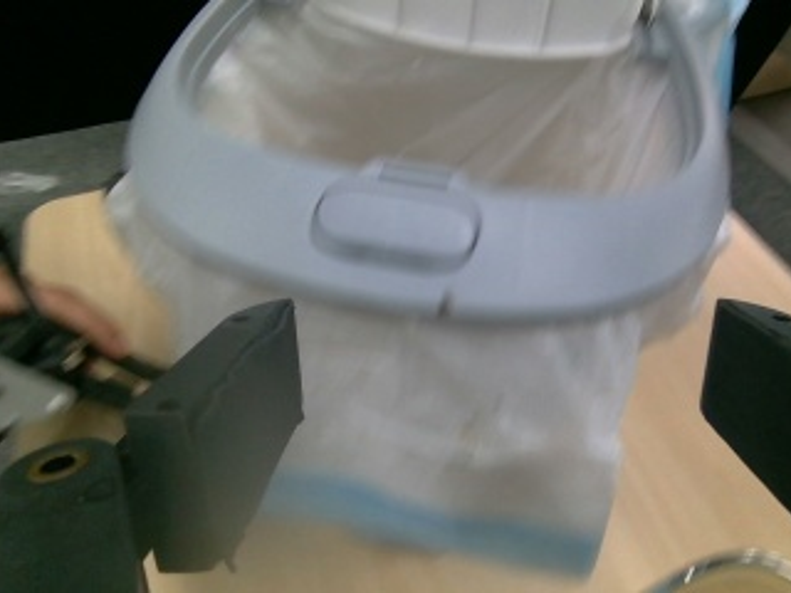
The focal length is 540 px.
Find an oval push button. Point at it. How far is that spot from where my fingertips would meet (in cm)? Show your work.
Where the fingertips would meet: at (496, 327), depth ≈ 11.2 cm
Oval push button: at (409, 231), depth ≈ 13.5 cm
Forward = object depth − fingertip depth = 13.5 − 11.2 = 2.3 cm
Right of the fingertips ≈ -2.0 cm
Down from the fingertips ≈ -2.3 cm
Total distance = √(forward² + right² + down²) = √(2.3² + (-2.0)² + (-2.3)²) = 3.8 cm
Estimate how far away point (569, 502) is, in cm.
14.6
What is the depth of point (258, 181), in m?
0.141
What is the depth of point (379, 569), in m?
0.312
